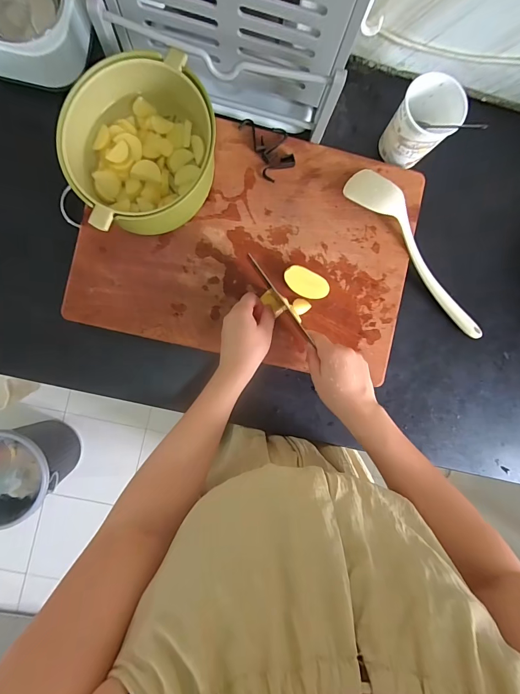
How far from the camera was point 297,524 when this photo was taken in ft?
0.822

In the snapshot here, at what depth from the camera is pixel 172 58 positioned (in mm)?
417

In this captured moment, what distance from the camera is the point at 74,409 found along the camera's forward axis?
1.246 metres

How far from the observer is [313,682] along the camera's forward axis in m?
0.173

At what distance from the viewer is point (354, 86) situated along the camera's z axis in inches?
22.00

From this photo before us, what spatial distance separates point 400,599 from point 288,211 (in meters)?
0.480

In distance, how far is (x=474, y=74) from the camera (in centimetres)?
52.8

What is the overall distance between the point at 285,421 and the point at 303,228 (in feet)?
0.987

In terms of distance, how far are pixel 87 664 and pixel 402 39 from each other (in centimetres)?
76.8

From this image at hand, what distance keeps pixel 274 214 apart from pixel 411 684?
20.20 inches

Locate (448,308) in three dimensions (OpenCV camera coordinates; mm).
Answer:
(304, -63, 556)

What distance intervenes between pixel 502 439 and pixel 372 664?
1.713 feet

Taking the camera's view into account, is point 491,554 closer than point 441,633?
No

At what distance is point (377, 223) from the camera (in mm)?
531

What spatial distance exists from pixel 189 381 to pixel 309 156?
15.39 inches

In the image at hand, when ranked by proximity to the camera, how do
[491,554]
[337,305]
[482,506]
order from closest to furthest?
[491,554], [337,305], [482,506]

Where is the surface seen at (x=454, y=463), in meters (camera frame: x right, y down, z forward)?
(0.323, 0.193, 0.573)

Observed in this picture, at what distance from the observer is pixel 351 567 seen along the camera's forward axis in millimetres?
231

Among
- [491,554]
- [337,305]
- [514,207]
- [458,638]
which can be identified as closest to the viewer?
[458,638]

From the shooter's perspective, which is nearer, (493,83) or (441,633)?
(441,633)

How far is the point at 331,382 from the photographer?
418 mm

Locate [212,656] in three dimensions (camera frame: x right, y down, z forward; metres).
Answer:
(-0.024, 0.159, 0.177)

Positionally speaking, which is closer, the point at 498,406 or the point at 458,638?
the point at 458,638
